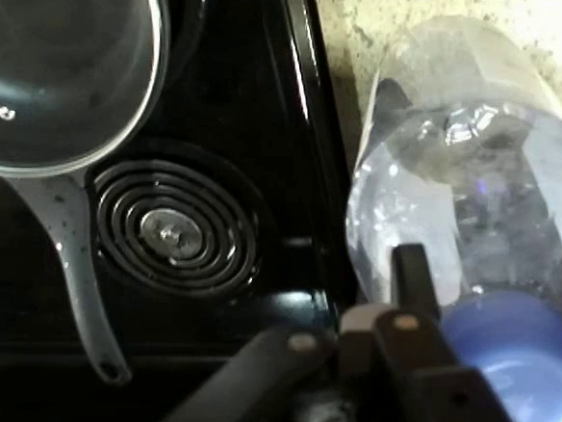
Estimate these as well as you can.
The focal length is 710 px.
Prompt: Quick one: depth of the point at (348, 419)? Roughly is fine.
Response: 0.12 m.

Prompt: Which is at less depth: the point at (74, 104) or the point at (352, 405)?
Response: The point at (352, 405).

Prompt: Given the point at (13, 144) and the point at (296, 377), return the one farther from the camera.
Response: The point at (13, 144).

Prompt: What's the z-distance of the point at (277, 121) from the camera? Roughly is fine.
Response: 0.53 m.

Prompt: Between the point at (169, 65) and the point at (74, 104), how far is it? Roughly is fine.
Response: 0.07 m.

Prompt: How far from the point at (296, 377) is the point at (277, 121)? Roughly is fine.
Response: 0.43 m.

